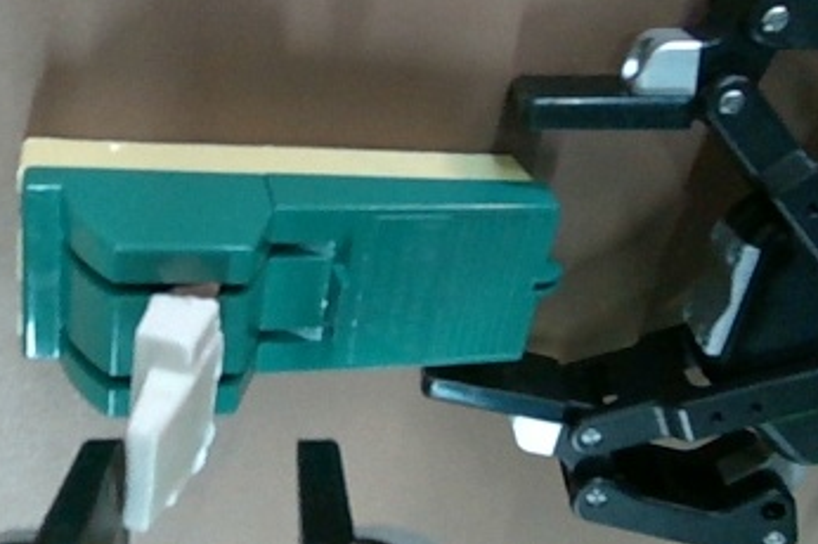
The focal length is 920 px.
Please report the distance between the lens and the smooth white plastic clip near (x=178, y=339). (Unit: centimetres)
16.1 cm
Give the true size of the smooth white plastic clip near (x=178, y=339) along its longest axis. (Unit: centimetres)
3.7 cm
